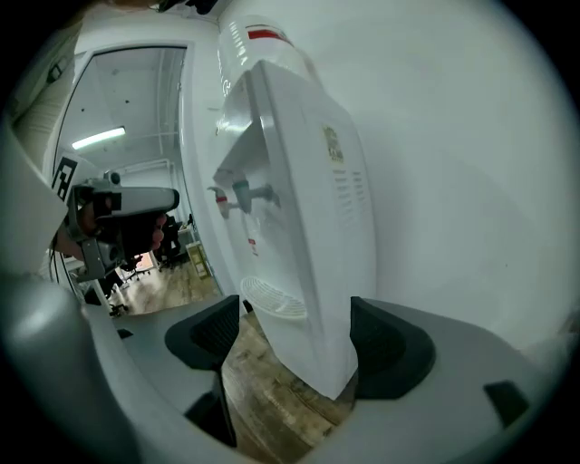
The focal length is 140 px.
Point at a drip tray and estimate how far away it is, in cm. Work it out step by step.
Position in the image: (273, 298)
Opposite edges: (267, 313), (279, 289)
Apparent span = sqrt((279 - 267)^2 + (313 - 289)^2) = 27 px
True span: about 5.4 cm
Depth = focal length * true span / apparent span = 140 * 5.4 / 27 = 28.0 cm
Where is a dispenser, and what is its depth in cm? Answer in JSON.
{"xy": [299, 236], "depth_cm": 15.9}
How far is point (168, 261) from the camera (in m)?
2.731
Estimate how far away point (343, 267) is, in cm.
21.0
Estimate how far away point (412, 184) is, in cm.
25.1
